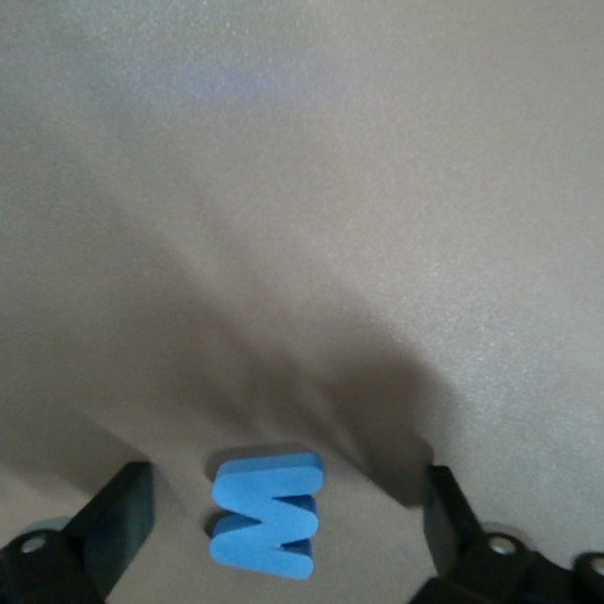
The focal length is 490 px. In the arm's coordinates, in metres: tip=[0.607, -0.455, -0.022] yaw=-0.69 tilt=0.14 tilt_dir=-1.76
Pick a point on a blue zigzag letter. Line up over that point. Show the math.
Blue zigzag letter: pixel (262, 537)
Spot straight below the gripper: (290, 491)
Gap right in the picture ≈ -0.008 m
Gap up in the picture ≈ 0.001 m
Picture right, in the arm's axes = (cos(yaw), sin(yaw)) = (cos(-0.69), sin(-0.69)) = (0.771, -0.637)
Picture up, in the arm's axes = (-sin(yaw), cos(yaw)) = (0.637, 0.771)
Move = gap right × picture right + gap up × picture up = -0.008 × (0.771, -0.637) + 0.001 × (0.637, 0.771) = (-0.006, 0.006) m
Goal = tip + move = (0.607, -0.455) + (-0.006, 0.006) = (0.601, -0.449) m
Distance to move = √((-0.006)² + 0.006²) = 0.008 m
Lined up already (within 0.02 m)? 0.008 < 0.02, so yes
